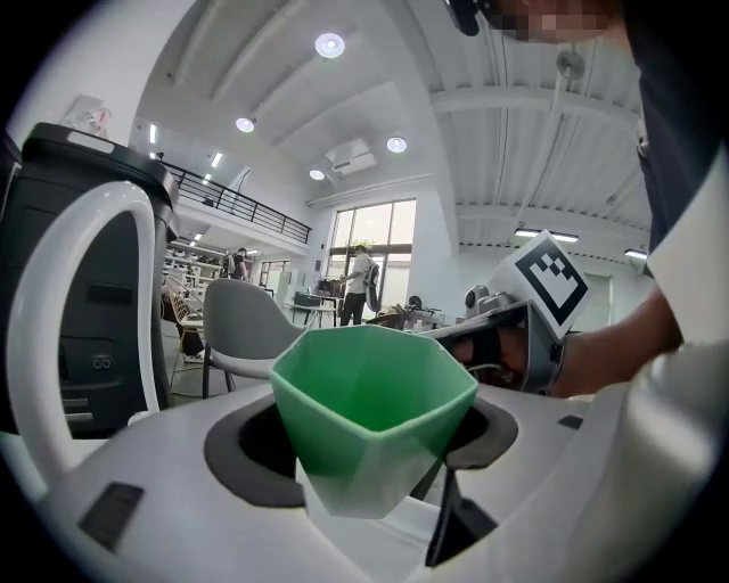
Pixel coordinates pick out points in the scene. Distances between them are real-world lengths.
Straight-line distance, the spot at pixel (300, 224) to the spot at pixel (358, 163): 3.1 metres.
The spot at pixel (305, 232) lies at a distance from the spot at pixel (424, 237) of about 4.5 metres.
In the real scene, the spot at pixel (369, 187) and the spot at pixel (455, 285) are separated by 3.9 metres, point to point.
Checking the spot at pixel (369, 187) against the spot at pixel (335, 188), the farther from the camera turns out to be the spot at pixel (335, 188).
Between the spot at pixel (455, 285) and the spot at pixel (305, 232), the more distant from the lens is the spot at pixel (305, 232).
